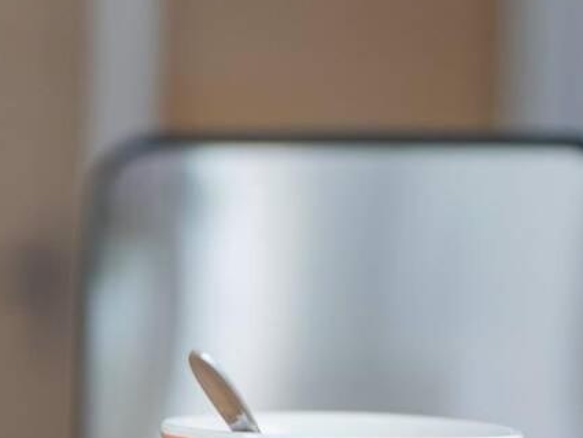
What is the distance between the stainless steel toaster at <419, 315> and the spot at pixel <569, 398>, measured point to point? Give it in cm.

6.7 centimeters

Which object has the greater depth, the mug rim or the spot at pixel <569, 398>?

the spot at pixel <569, 398>

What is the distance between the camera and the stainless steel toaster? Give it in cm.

87.3 centimeters

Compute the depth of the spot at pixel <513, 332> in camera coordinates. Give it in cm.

86.2 centimeters

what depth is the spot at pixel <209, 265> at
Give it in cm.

90.4 centimeters

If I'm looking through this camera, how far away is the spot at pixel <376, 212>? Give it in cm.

88.2 centimeters

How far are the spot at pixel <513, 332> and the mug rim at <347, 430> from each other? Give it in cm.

22.0 centimeters

